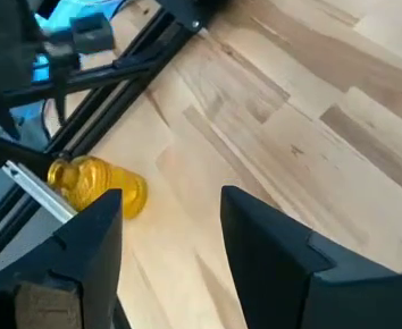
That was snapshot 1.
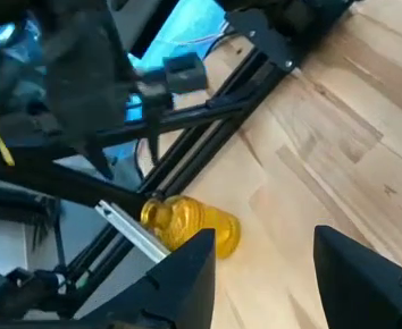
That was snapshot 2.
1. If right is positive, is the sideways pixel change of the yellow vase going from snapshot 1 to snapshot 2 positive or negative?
positive
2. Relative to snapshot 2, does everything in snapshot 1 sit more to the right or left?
left
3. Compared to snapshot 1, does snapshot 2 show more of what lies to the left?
yes
